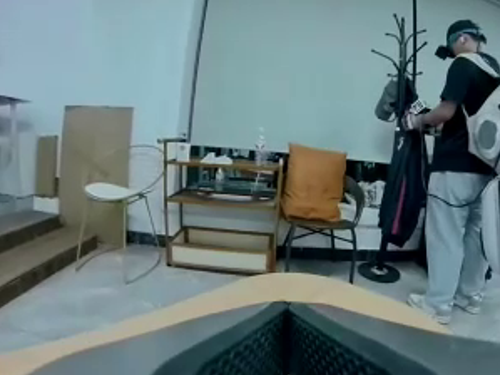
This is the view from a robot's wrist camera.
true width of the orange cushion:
1.2 ft
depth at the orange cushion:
5.0 ft
